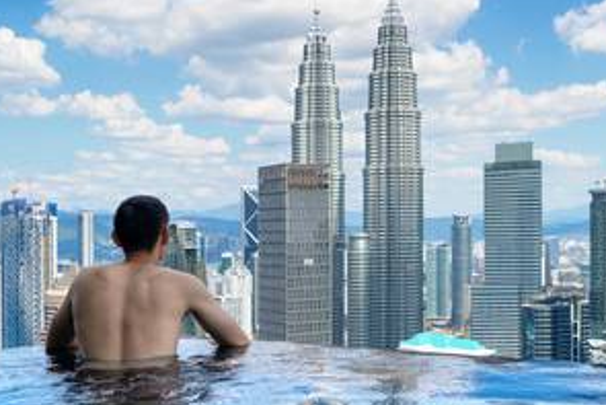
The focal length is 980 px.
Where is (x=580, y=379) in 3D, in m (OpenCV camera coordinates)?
(2.26, 1.44, 8.04)

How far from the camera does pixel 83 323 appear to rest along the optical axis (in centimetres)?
710

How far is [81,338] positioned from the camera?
7.17 metres

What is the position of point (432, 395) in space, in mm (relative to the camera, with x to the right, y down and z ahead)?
(914, 1362, 6972)

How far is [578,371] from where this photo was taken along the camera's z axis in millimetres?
8497

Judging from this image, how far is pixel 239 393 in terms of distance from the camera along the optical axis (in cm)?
670

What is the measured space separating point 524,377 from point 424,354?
1485 millimetres

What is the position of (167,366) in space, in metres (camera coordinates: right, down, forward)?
(-0.97, 1.17, 7.08)

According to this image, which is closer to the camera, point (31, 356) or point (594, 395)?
point (594, 395)

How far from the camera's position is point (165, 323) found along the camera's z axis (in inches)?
276

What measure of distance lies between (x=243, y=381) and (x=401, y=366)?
5.80ft

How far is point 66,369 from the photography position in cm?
761

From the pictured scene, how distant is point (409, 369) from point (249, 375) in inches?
61.6

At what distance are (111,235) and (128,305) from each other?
51 centimetres

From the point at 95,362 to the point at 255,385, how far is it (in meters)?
1.18

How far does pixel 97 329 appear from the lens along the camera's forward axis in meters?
7.02

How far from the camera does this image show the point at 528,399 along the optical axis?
22.9 feet

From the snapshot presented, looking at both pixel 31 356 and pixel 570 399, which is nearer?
pixel 570 399

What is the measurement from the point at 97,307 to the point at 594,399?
3587 millimetres

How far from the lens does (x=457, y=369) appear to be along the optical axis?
27.6 feet

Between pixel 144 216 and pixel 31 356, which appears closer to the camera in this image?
pixel 144 216
